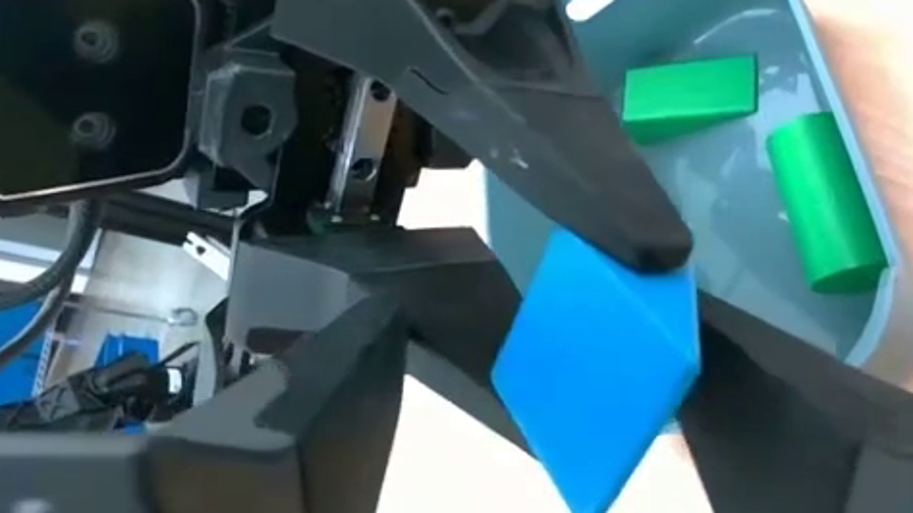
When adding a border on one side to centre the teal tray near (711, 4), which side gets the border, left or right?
right
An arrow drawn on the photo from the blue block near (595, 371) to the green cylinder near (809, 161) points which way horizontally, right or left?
right
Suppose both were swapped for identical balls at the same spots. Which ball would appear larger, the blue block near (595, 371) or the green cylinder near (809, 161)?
the blue block
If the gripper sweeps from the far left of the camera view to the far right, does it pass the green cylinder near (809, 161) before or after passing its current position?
after
